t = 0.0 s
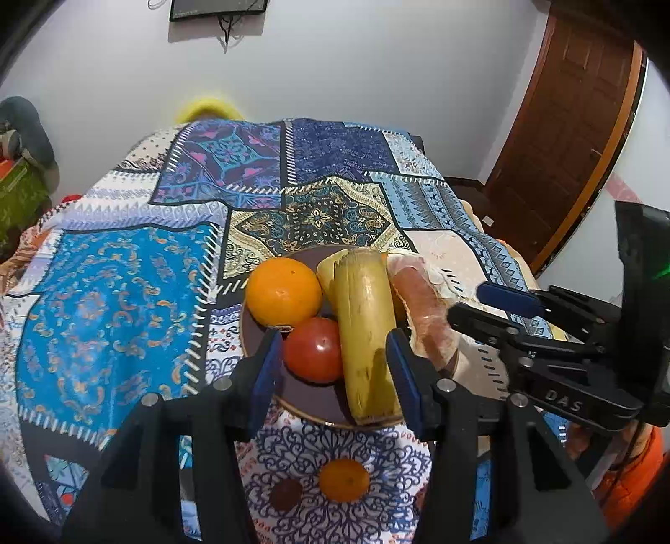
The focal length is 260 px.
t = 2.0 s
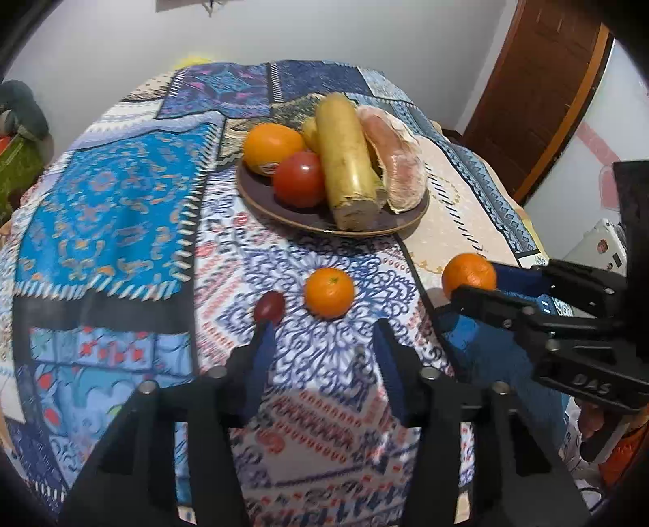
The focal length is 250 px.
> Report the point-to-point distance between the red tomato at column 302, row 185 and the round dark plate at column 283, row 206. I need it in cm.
Approximately 2.8 cm
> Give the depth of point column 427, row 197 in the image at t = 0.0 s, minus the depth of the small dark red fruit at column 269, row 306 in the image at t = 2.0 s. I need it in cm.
27.4 cm
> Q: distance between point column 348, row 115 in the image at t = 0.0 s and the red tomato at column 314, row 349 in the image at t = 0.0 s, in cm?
Approximately 133.0 cm
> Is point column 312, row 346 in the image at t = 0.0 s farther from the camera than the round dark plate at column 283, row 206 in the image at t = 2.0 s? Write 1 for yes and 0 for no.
0
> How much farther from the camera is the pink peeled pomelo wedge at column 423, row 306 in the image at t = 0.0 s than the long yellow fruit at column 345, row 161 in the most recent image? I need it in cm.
2.8 cm
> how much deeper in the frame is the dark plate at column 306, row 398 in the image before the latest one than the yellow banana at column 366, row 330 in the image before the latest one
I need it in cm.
Approximately 2.2 cm
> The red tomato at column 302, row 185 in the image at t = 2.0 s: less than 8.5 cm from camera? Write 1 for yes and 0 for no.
0
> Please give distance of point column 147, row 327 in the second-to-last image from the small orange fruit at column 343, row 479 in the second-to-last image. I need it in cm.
Approximately 20.1 cm
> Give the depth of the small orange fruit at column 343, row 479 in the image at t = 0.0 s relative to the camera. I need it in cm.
Approximately 12.4 cm
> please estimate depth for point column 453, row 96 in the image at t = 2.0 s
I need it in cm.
Approximately 149.4 cm
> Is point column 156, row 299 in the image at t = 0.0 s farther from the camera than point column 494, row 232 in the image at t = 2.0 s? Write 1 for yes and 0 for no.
0
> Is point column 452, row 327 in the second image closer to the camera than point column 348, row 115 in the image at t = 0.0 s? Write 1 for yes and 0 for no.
1
